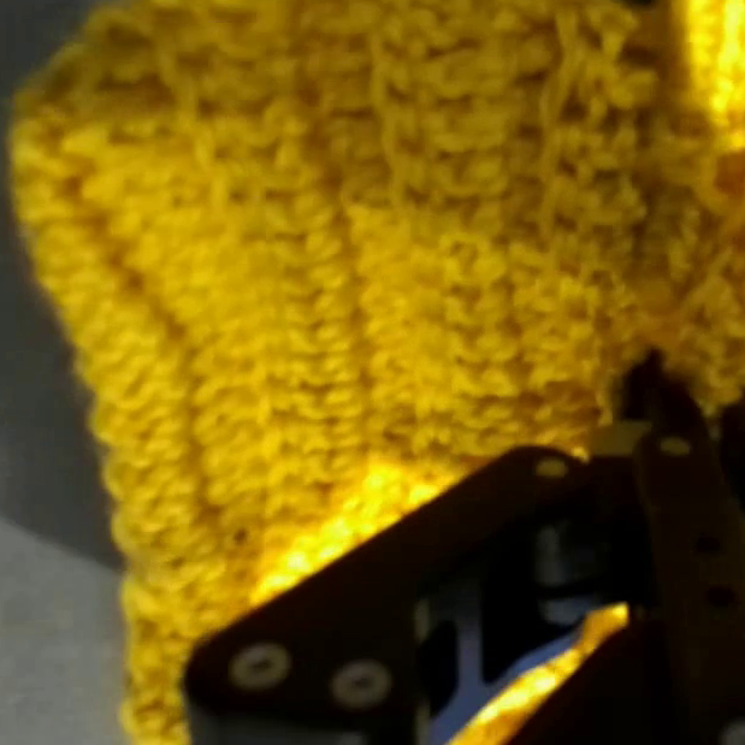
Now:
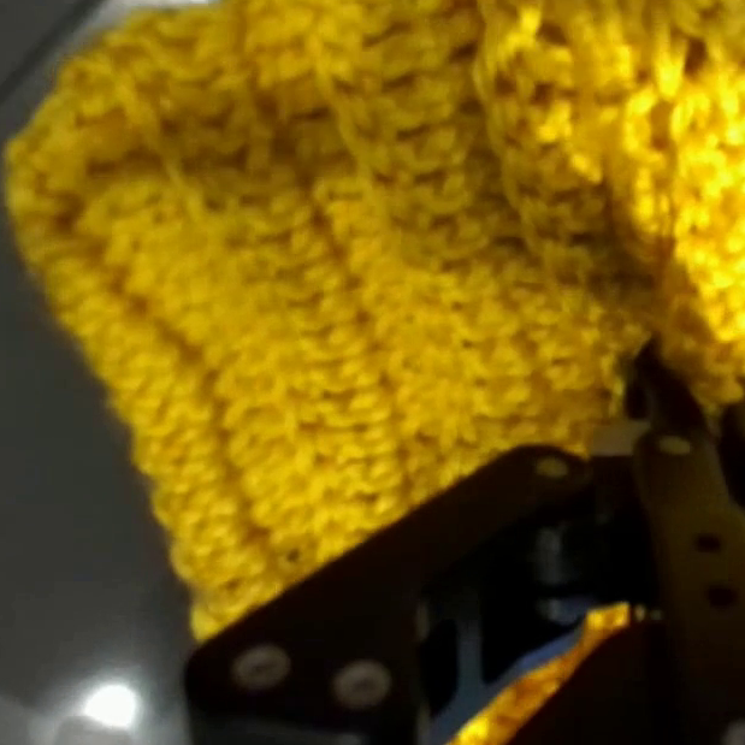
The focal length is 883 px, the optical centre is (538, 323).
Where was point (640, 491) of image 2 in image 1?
on the gripper
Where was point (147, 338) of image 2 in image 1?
moved
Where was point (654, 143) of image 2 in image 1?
moved
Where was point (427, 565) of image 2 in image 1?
on the gripper
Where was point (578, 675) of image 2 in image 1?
on the gripper
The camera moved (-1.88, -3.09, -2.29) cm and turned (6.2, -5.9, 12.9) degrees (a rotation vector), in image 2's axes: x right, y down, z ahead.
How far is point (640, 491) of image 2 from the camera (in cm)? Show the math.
Same point in image 1: it moves with the camera, so can't triangulate
Depth by eye ≈ 11.6 cm
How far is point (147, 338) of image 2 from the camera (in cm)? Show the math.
Same point in image 1: it moved, so can't triangulate
Depth by eye ≈ 14.6 cm
